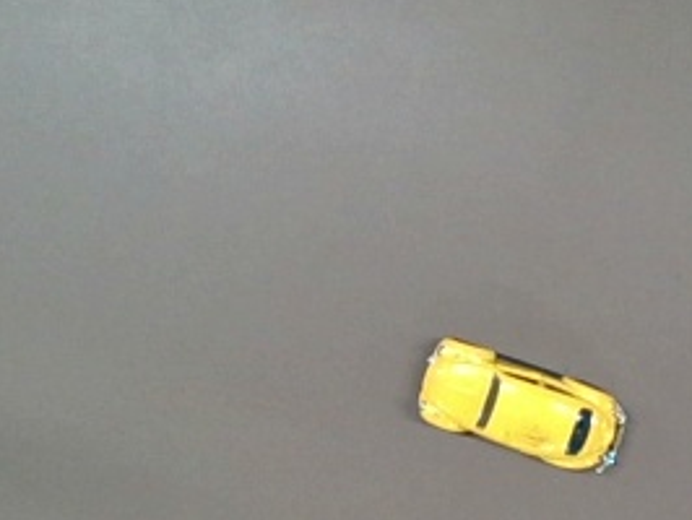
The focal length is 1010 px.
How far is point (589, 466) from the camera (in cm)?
54.6
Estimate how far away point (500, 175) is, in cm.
54.8
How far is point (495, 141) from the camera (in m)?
0.547
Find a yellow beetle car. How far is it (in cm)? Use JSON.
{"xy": [550, 417], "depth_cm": 51.6}
